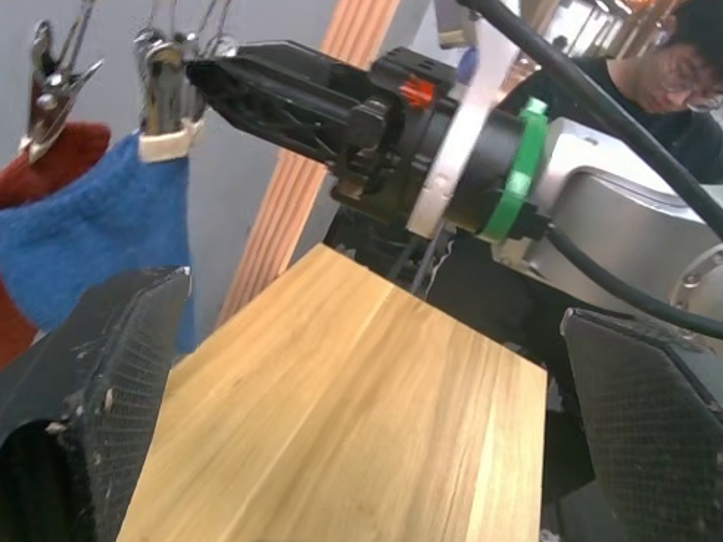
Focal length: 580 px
Prompt: Who's closer to the camera, the surface at (289, 436) or the surface at (628, 174)?
Response: surface at (628, 174)

Prompt: What is the distance between the camera and the surface at (318, 436)? In centimeters, please. Just the number.
Response: 44.7

Prompt: Distance, the surface at (473, 360) to the surface at (318, 436)? In centimeters, please. Just the number.
Response: 22.5

Prompt: depth of the surface at (650, 388)
In centimeters, please. Just the number.
Response: 8.2

Prompt: what is distance of the surface at (421, 114) to the camera
In centimeters, please. Just the number.
Response: 20.9

Prompt: For this image, determine the depth of the surface at (234, 516). In centimeters, please. Just the number.
Response: 36.0

Prompt: Please report the distance between the lens and the surface at (473, 360). In centimeters, please. Just the number.
Response: 61.1

